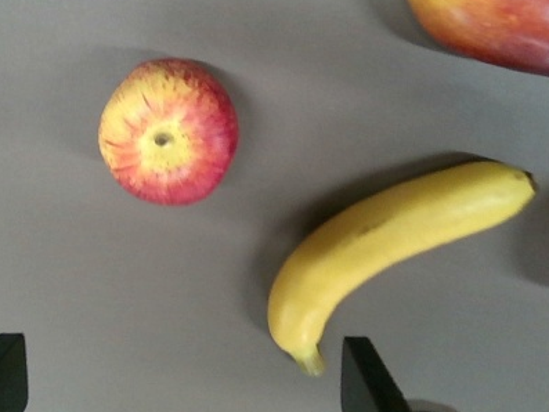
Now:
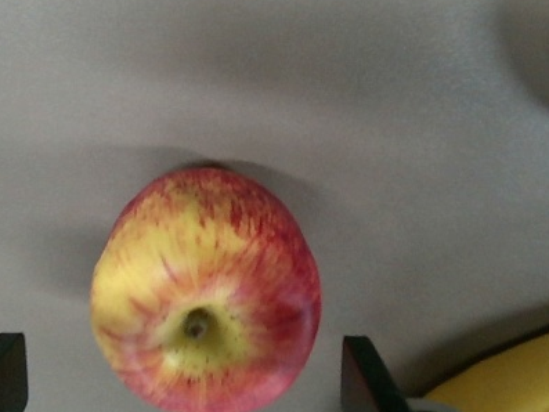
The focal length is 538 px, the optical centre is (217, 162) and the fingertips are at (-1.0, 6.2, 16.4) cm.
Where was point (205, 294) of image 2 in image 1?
[167, 117]
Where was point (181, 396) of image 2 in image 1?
[152, 185]
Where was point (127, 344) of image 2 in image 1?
[121, 149]
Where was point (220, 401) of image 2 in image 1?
[175, 188]
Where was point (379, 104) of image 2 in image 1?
[284, 26]
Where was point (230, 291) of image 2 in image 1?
[181, 116]
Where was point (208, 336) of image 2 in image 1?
[168, 146]
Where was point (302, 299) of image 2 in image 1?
[223, 125]
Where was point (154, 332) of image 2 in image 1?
[137, 141]
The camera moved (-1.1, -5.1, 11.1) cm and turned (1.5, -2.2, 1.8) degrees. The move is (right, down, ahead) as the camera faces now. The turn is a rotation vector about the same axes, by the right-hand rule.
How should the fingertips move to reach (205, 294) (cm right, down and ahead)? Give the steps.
In image 1: (167, 117)
Lens distortion: small
Without the rotation = (167, 117) rotated by (-1.5, 2.2, -1.8) degrees = (187, 133)
Parallax in y = 133 - 294 = -161 px
Pixels from centre = 133 - 162 = -29 px
Depth = (focal length × move down - pixels from centre × move ahead) / parallax = (538 × (-5.1) - (-29) × 11.1) / (-161) = (-2743.8 - (-321.9)) / (-161) = -2421.9 / (-161) = 15.0 cm
Right of the camera = (x - centre x) × depth / focal length = (205 - 217) × 15.0 / 538 = -0.3 cm
Down from the camera = (y - centre y) × depth / focal length = (294 - 162) × 15.0 / 538 = 3.7 cm
Offset = (right, down, depth) - fingertips = (-0.3, 3.7, 15.0) - (-1.0, 6.2, 16.4) = (0.7, -2.5, -1.4) cm
Would closing now pinch that exact spot? no
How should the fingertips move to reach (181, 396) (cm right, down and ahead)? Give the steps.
In image 1: (152, 185)
Lens distortion: small
Without the rotation = (152, 185) rotated by (-1.5, 2.2, -1.8) degrees = (174, 201)
Parallax in y = 201 - 396 = -195 px
Pixels from centre = 201 - 162 = 39 px
Depth = (focal length × move down - pixels from centre × move ahead) / parallax = (538 × (-5.1) - 39 × 11.1) / (-195) = (-2743.8 - 432.9) / (-195) = -3176.7 / (-195) = 16.3 cm
Right of the camera = (x - centre x) × depth / focal length = (181 - 217) × 16.3 / 538 = -1.1 cm
Down from the camera = (y - centre y) × depth / focal length = (396 - 162) × 16.3 / 538 = 7.1 cm
Offset = (right, down, depth) - fingertips = (-1.1, 7.1, 16.3) - (-1.0, 6.2, 16.4) = (-0.1, 0.9, -0.1) cm
Would closing now pinch that exact spot? yes
